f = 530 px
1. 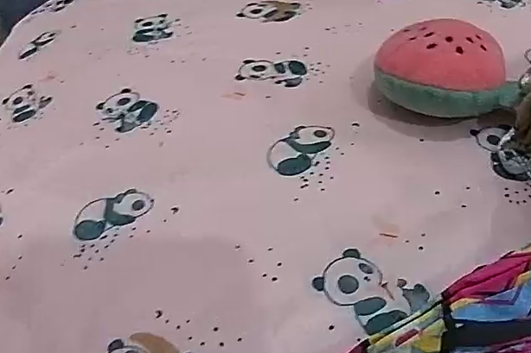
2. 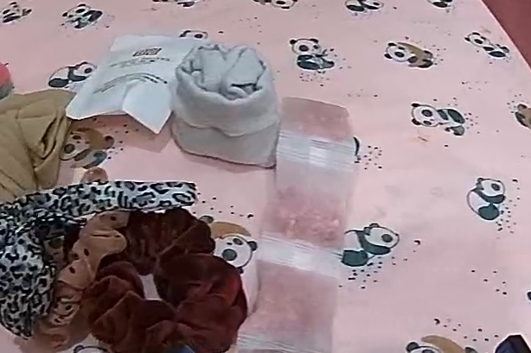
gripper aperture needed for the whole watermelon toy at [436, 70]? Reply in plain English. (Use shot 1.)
The whole watermelon toy at [436, 70] is approximately 0.055m in width.
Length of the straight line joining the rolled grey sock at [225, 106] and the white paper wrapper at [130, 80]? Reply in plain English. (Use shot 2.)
Measured in 3D, the distance from the rolled grey sock at [225, 106] to the white paper wrapper at [130, 80] is 0.063m.
